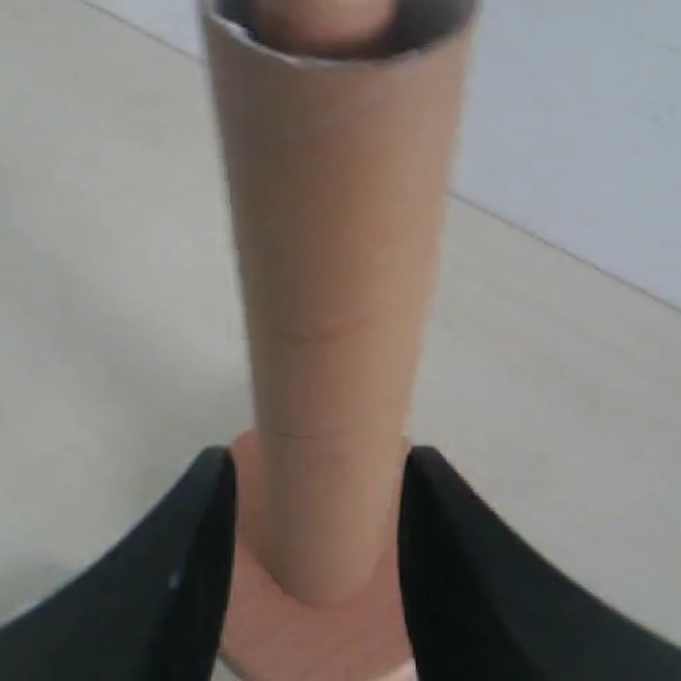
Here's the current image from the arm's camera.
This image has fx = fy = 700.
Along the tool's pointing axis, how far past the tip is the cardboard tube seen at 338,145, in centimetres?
2.5 cm
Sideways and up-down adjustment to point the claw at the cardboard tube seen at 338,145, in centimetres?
0.3 cm right and 5.6 cm up
